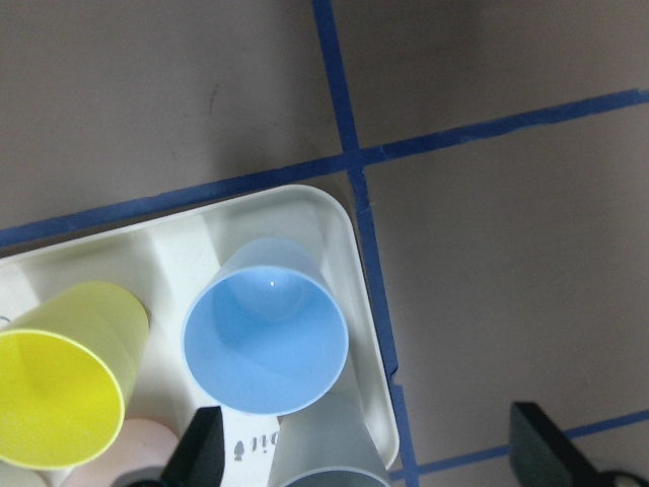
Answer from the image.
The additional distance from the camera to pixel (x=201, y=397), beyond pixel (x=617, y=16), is 0.05 meters.
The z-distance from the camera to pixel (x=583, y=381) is 0.35 meters.
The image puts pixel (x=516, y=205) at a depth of 0.31 meters.
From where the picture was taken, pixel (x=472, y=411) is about 0.35 meters away.
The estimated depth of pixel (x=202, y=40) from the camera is 0.26 meters.
